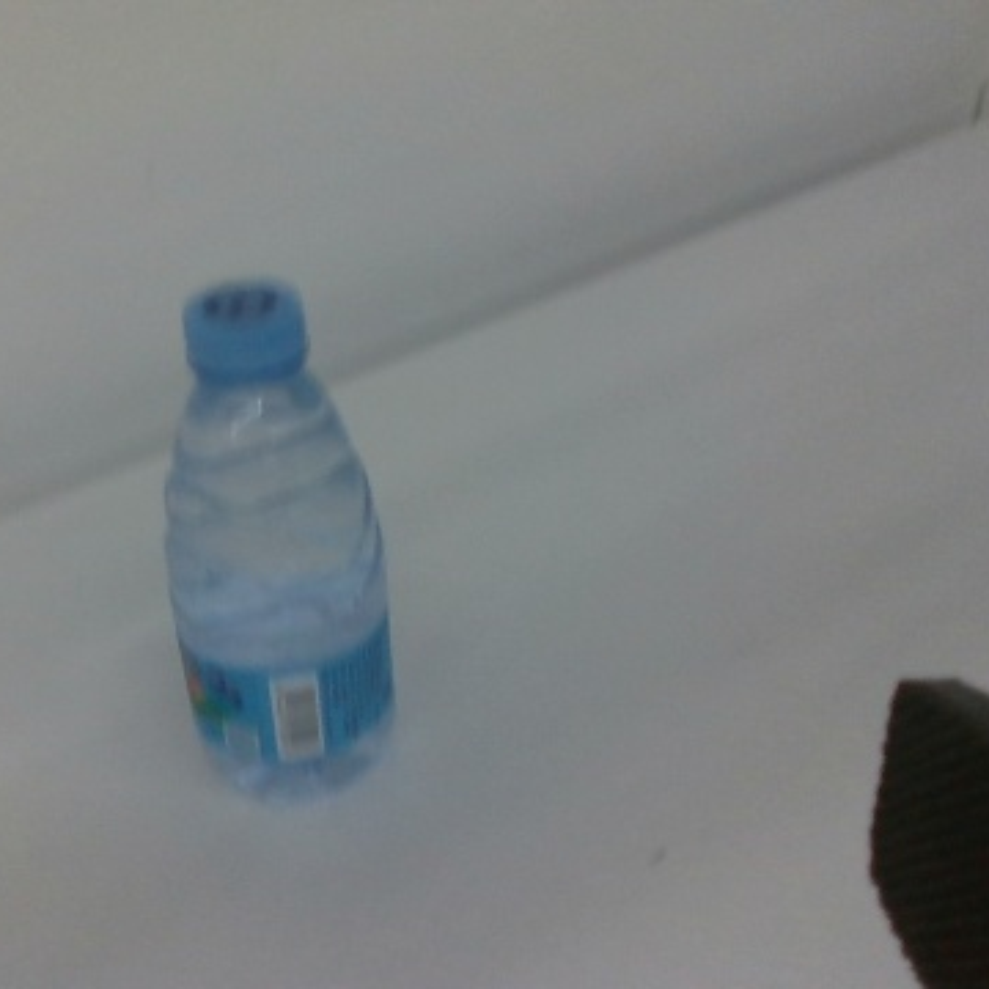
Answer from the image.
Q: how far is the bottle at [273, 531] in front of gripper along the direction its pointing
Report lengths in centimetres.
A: Approx. 21.1 centimetres.
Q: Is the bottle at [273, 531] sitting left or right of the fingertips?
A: Looks like left.
